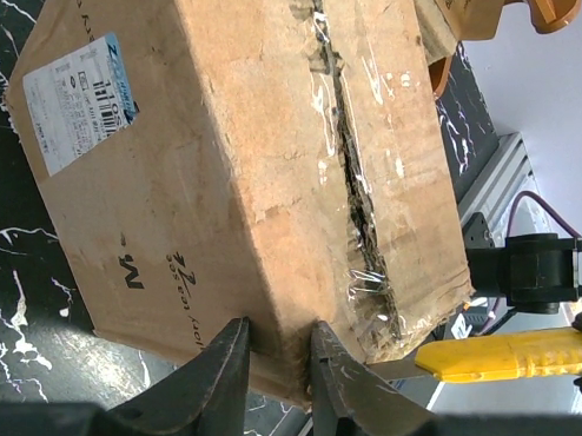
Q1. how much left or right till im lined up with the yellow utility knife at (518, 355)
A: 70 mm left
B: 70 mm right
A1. B

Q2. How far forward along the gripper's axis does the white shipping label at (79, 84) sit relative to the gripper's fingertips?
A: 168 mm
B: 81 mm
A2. B

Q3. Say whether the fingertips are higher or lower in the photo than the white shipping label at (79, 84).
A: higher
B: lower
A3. B

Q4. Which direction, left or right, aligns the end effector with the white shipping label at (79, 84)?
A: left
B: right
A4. A

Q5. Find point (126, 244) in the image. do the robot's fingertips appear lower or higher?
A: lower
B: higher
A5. A

